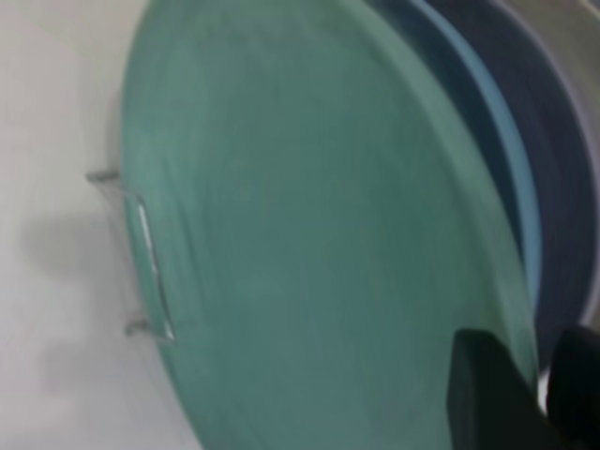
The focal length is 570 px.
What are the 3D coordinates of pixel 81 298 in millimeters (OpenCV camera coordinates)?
(-121, 39, 325)

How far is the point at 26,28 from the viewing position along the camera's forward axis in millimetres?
312

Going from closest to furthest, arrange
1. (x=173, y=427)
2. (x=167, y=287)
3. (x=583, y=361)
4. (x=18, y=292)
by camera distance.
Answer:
(x=583, y=361), (x=167, y=287), (x=18, y=292), (x=173, y=427)

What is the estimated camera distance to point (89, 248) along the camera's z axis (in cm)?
32.7

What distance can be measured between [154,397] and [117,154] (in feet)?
0.479

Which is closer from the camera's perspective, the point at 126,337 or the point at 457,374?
the point at 457,374

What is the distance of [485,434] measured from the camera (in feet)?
0.285

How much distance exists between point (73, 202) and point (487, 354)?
27.0 cm

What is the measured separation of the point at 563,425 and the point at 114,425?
0.276 meters

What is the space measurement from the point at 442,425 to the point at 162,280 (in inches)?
6.03

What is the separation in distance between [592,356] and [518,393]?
0.083 feet

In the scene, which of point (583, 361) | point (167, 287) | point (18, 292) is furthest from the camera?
point (18, 292)

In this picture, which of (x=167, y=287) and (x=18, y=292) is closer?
(x=167, y=287)

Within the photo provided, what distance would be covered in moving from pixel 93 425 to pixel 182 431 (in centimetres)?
5.3

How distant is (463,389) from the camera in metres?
0.112

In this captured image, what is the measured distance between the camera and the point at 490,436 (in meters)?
0.086

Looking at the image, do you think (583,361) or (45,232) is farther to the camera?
(45,232)

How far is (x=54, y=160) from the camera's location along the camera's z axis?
31.9cm

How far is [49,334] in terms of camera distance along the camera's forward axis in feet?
1.044

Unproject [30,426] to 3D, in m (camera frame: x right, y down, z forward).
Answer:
(-0.144, 0.107, 0.314)

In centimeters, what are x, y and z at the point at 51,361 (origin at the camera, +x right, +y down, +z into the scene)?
(-13.5, 7.3, 31.9)

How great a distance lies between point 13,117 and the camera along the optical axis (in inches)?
12.19

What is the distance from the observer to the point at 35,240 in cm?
31.5
